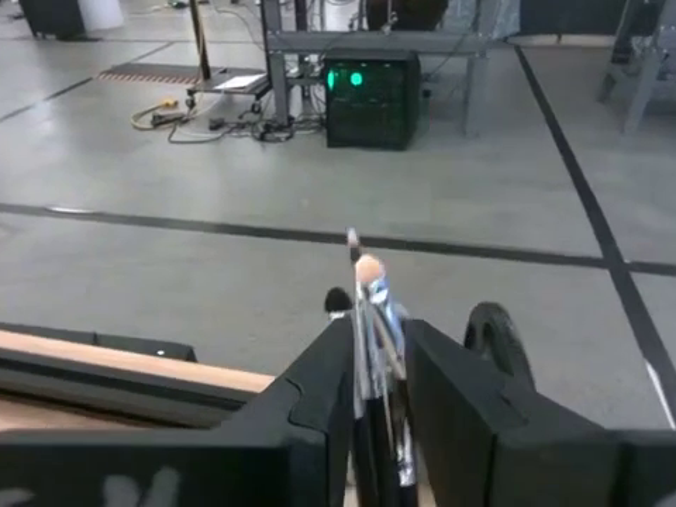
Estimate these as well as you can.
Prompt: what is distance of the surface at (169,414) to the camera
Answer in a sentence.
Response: The surface at (169,414) has a depth from the camera of 8.8 in.

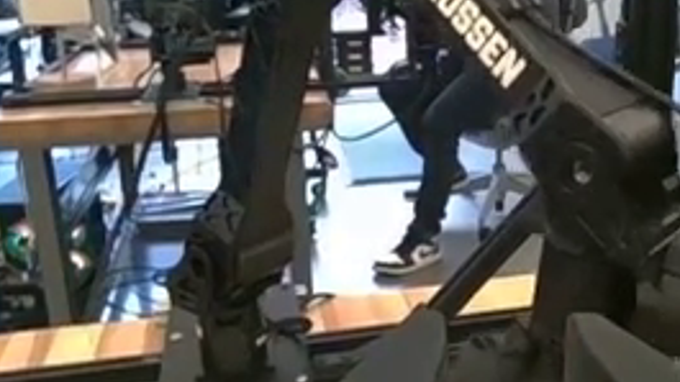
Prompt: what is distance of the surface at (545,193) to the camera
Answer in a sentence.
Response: The surface at (545,193) has a depth from the camera of 17.5 in.

